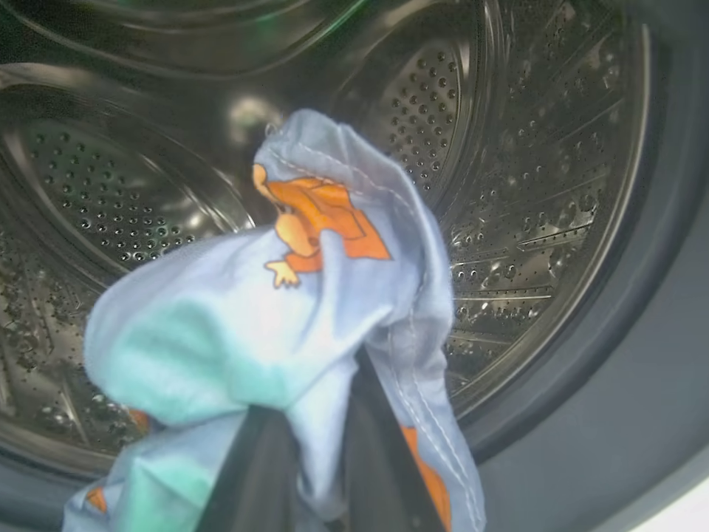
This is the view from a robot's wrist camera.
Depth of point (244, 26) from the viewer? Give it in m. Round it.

Point (244, 26) sits about 0.25 m away.

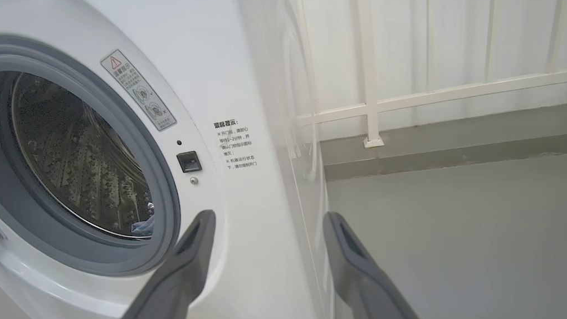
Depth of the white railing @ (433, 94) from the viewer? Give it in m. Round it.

The white railing @ (433, 94) sits about 0.94 m away.

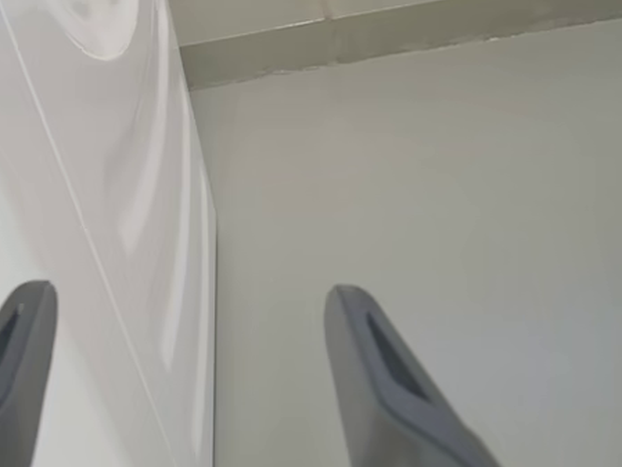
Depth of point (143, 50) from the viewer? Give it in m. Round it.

Point (143, 50) sits about 0.43 m away.

